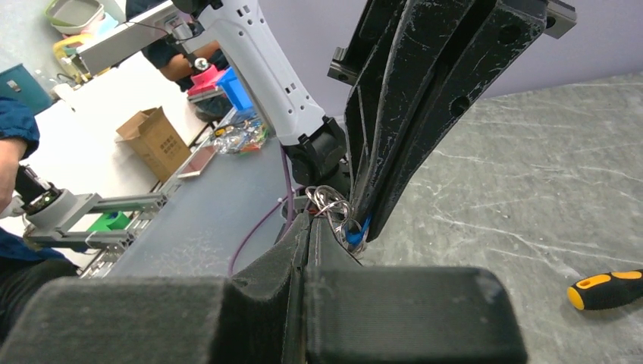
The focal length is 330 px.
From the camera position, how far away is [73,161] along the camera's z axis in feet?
7.358

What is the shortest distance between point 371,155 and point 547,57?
1.968 ft

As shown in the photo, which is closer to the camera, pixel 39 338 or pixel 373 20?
pixel 39 338

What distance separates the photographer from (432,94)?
0.140 meters

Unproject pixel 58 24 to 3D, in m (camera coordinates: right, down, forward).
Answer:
(-1.958, -1.132, 2.366)

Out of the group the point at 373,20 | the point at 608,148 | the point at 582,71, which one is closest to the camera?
the point at 373,20

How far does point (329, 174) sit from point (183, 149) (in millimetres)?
2601

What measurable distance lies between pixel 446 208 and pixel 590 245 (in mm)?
166

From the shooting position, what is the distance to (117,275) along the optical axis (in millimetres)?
633

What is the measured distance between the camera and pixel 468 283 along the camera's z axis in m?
0.033

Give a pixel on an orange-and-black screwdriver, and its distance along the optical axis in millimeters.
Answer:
[606, 290], 294 millimeters

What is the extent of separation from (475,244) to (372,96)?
31.0cm

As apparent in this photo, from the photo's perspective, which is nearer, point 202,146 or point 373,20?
point 373,20

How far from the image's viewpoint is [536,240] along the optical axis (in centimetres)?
38.3

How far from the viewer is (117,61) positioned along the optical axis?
783mm

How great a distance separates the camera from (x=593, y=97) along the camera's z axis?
0.532 metres

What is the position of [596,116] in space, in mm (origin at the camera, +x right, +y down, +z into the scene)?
(410, -98, 496)

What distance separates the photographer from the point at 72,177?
222.3cm

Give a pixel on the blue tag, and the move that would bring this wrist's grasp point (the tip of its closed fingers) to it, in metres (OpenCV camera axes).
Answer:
(355, 236), offset (0.020, 0.010, 0.016)
